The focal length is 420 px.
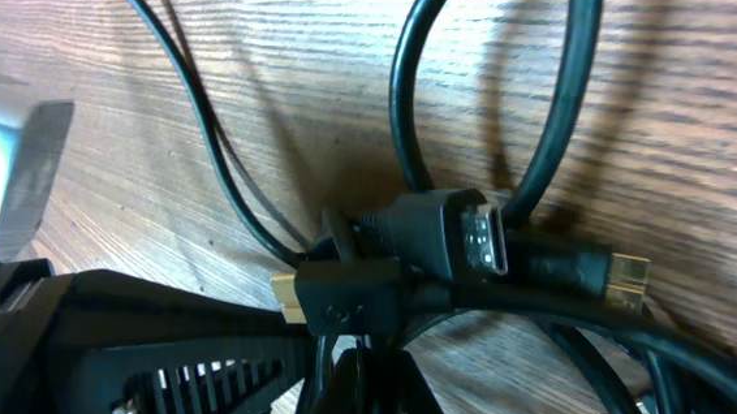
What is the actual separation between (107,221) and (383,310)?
1.000 ft

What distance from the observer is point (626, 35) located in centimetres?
8.1

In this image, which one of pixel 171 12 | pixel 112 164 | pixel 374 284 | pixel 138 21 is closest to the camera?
pixel 374 284

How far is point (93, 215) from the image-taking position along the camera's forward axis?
331mm

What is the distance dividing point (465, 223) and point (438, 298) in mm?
16

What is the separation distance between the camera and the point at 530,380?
0.117 metres

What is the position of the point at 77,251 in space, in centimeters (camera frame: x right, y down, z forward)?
(-27.0, 4.2, 39.5)

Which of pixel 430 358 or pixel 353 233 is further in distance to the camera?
pixel 430 358

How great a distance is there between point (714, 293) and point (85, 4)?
0.981 feet

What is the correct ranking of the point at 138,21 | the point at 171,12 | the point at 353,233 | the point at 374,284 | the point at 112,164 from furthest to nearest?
1. the point at 112,164
2. the point at 138,21
3. the point at 171,12
4. the point at 353,233
5. the point at 374,284

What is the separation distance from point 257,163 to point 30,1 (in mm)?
243

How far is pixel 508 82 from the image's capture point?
9.8 cm

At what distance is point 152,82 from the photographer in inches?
8.20

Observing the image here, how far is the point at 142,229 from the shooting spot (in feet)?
0.895

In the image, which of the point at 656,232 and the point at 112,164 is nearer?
the point at 656,232

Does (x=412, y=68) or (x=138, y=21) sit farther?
(x=138, y=21)

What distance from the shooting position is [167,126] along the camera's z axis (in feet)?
0.694

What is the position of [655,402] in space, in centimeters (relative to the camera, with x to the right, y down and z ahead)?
(6.1, 4.2, 8.6)

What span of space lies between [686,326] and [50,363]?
146 millimetres

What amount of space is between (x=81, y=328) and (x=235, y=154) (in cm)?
8.8

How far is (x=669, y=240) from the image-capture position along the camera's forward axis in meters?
0.086

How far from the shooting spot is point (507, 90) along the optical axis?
0.099m

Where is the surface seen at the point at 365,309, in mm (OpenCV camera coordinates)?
(-1, 20, 82)
